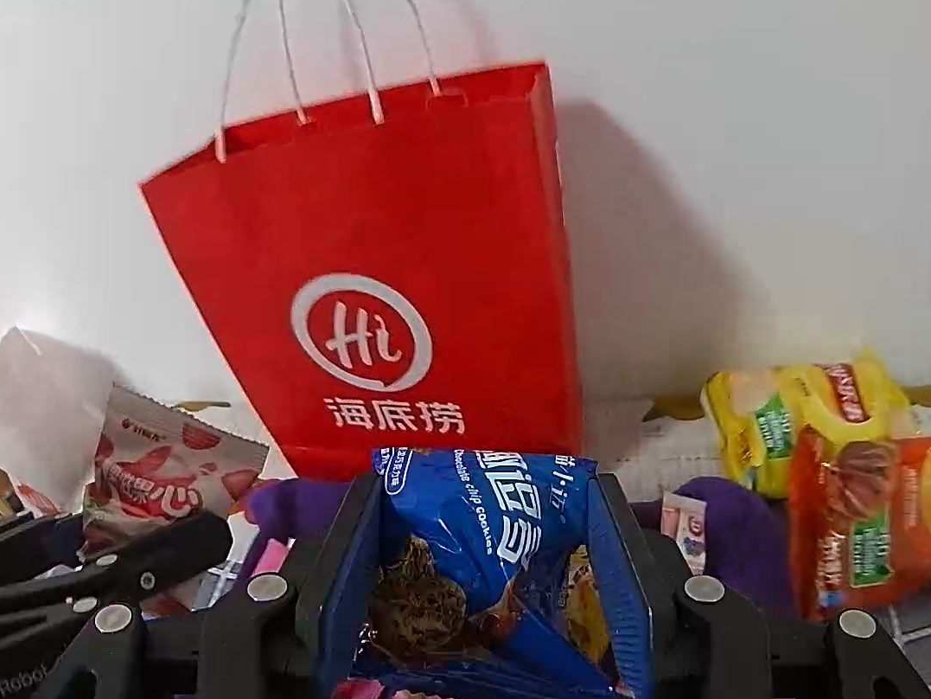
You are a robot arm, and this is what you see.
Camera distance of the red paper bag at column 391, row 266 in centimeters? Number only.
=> 25.9
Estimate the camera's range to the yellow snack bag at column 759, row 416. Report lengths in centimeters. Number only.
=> 32.5
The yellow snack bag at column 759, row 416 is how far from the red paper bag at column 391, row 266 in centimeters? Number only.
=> 25.6
